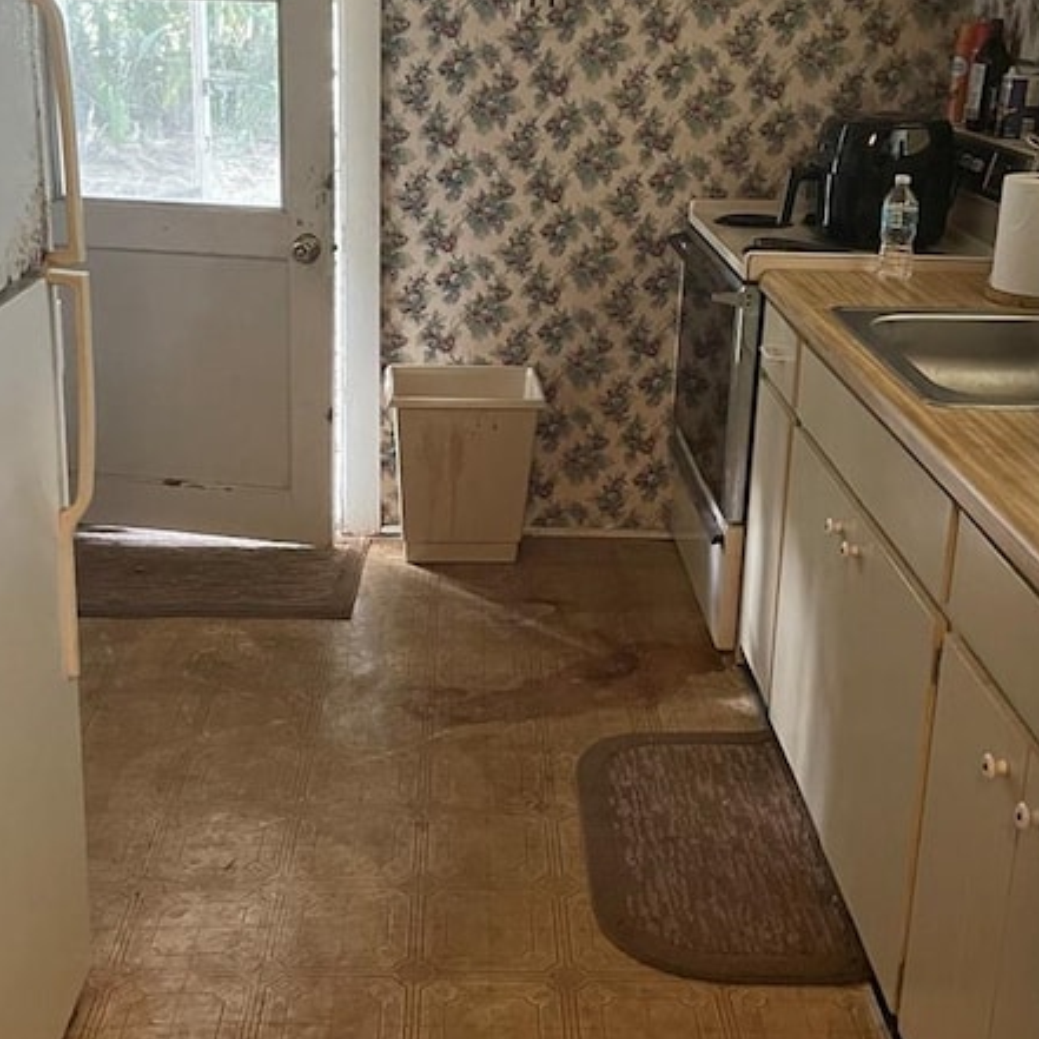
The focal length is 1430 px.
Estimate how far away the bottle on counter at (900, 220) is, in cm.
292.6
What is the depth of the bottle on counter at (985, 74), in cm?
322.9
